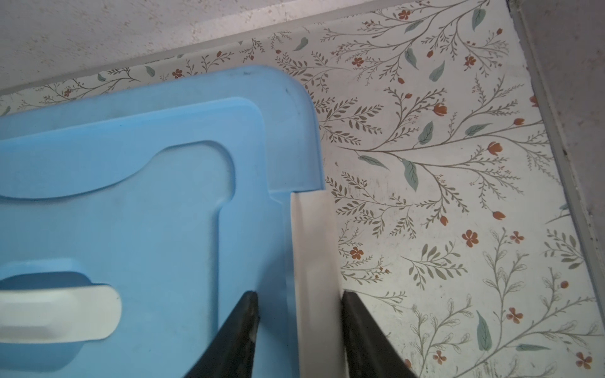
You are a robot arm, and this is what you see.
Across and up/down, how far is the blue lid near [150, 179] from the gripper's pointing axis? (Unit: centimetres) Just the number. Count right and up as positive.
-8.1, 3.7

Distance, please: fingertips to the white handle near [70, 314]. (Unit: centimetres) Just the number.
11.7

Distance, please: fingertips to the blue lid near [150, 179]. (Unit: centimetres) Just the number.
10.0

